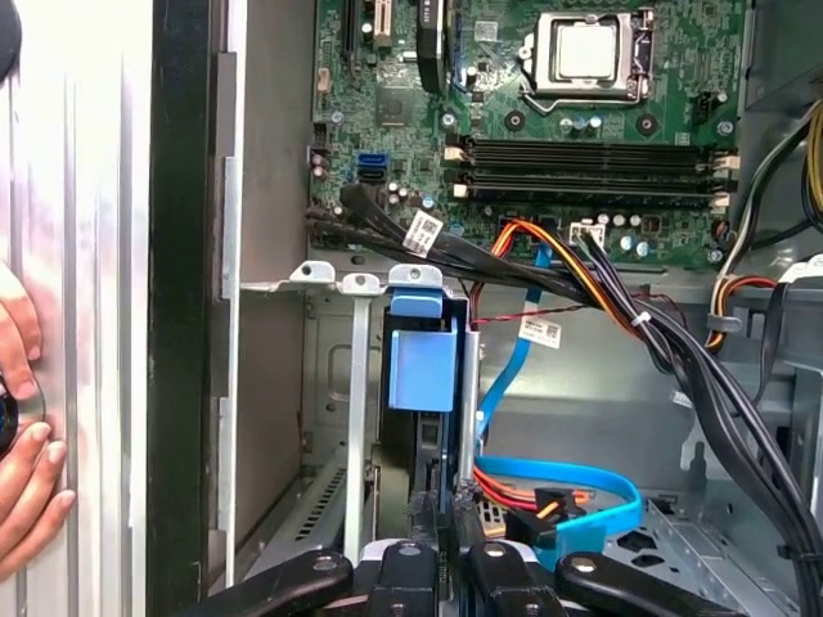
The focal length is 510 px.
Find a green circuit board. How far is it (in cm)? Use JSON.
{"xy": [376, 108], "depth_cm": 30.2}
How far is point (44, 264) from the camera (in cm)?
34.6
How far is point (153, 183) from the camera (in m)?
0.15
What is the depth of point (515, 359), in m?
0.26
